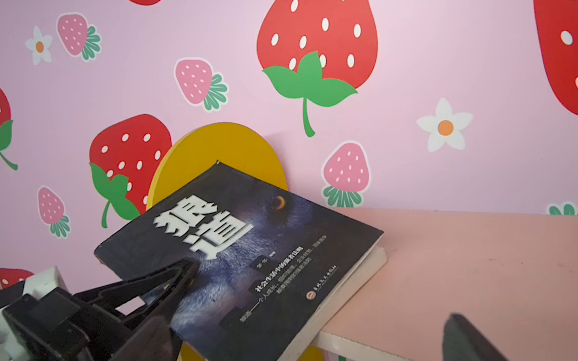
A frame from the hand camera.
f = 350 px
Estimate the distance from the camera to the spot at (575, 272). Measure in mm.

That's 224 mm.

Estimate the distance from the camera to the dark book near (261, 261). Measure in mm.

That's 275 mm.

Estimate the distance from the camera to the spot at (336, 70). Measure in mm.

That's 460 mm.

Estimate the distance from the camera to the spot at (187, 281). Measure in mm.

That's 265 mm.

Estimate the distance from the camera to the spot at (433, 166). Measure in mm.

That's 448 mm.

Estimate the distance from the camera to the spot at (96, 139). Measure in mm.

That's 631 mm.

Who's closer to the camera, the spot at (412, 125) or the spot at (409, 343)?

Should be the spot at (409, 343).

I want to know how far the spot at (96, 139) is from the dark book near (261, 261). Measure in mm.

Best guess: 493 mm.

